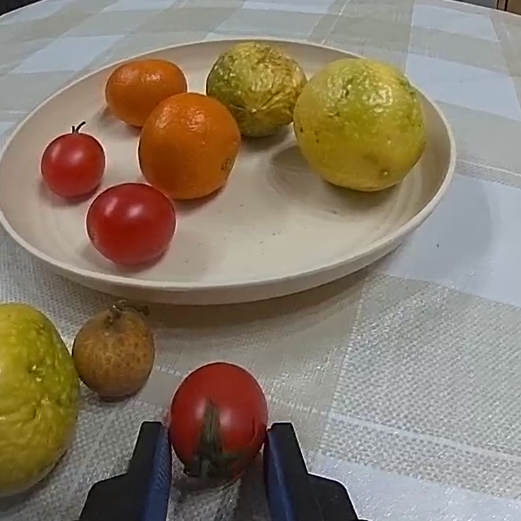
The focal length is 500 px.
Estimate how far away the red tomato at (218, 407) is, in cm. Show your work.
Real size ≈ 3.0 cm
Edges: (218, 362), (218, 480)
Size in the image = 480 − 362 = 118 px
Distance = focal length × real size / size in the image = 500 × 3.0 / 118 = 12.7 cm
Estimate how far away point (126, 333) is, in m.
0.143
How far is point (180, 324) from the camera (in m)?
0.170
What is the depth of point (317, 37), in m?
0.325
